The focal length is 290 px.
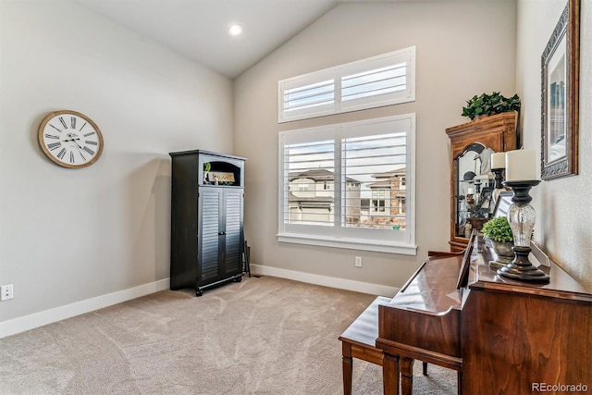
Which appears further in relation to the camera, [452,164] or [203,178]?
[203,178]

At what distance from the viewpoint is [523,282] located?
98 cm

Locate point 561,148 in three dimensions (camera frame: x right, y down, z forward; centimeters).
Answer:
(116, -21, 129)

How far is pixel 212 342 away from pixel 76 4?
11.8 ft

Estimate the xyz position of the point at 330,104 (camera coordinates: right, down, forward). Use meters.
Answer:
(0.47, -1.26, 4.00)

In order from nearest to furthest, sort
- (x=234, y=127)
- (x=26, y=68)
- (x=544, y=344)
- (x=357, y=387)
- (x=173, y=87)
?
(x=544, y=344)
(x=357, y=387)
(x=26, y=68)
(x=173, y=87)
(x=234, y=127)

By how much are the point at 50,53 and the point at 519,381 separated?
4135 mm

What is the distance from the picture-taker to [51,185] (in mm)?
2846

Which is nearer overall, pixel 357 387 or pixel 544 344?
pixel 544 344

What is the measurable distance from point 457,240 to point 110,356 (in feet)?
10.3

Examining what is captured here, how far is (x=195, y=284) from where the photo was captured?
143 inches

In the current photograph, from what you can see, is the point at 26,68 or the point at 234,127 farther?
the point at 234,127

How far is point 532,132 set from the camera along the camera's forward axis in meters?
2.01

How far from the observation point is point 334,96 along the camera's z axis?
13.0 ft

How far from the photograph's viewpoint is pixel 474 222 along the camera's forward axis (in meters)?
2.70

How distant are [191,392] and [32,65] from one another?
315 cm

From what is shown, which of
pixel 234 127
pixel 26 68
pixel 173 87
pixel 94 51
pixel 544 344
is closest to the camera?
pixel 544 344

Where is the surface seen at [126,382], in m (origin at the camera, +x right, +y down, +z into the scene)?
(-1.12, 1.22, 1.94)

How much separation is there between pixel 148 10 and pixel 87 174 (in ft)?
6.38

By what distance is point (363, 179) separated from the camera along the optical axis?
3.71 metres

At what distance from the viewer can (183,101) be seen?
412 cm

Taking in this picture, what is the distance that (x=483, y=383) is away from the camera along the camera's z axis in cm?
100

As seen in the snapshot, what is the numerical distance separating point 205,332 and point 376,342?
6.23ft
